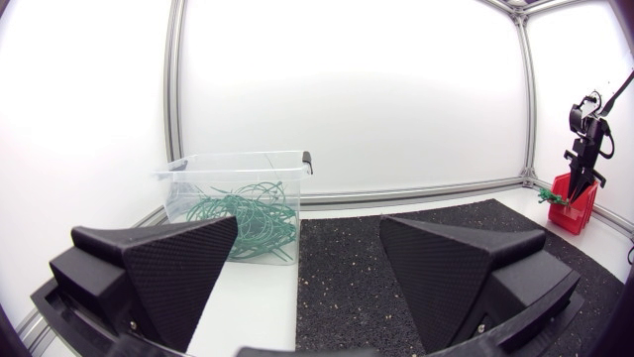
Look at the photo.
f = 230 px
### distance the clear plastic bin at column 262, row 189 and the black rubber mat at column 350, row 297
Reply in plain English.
In the real scene, the clear plastic bin at column 262, row 189 and the black rubber mat at column 350, row 297 are separated by 19.7 cm, point to point.

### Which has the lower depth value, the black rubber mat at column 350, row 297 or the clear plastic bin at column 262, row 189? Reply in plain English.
From the camera's viewpoint, the closer of the black rubber mat at column 350, row 297 and the clear plastic bin at column 262, row 189 is the black rubber mat.

